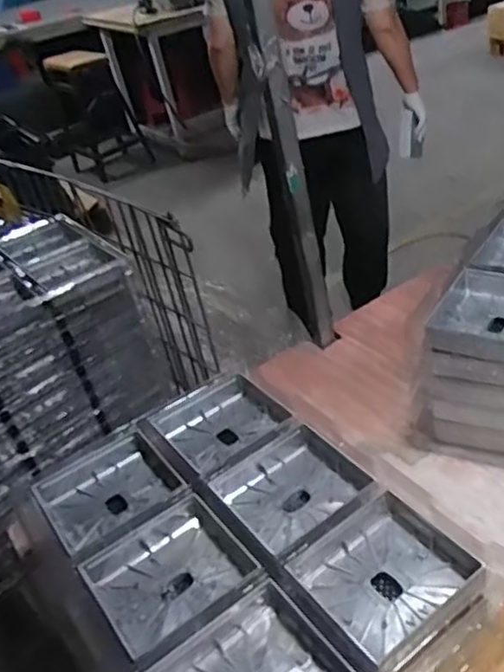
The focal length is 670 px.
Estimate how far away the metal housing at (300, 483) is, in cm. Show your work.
Edge pixels: (243, 522), (335, 448)
Physical span ≈ 12.8 cm
Span in pixels = √((335 - 243)² + (522 - 448)²) = 118 px
Distance from the camera = focal length × physical span / span in pixels = 670 × 12.8 / 118 = 72.7 cm
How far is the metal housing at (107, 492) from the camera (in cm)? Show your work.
Edge pixels: (50, 527), (161, 459)
Physical span ≈ 14.6 cm
Span in pixels = √((161 - 50)² + (527 - 459)²) = 130 px
Distance from the camera = focal length × physical span / span in pixels = 670 × 14.6 / 130 = 75.2 cm
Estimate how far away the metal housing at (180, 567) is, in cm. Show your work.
Edge pixels: (109, 621), (234, 539)
Physical span ≈ 14.6 cm
Span in pixels = √((234 - 109)² + (621 - 539)²) = 149 px
Distance from the camera = focal length × physical span / span in pixels = 670 × 14.6 / 149 = 65.7 cm
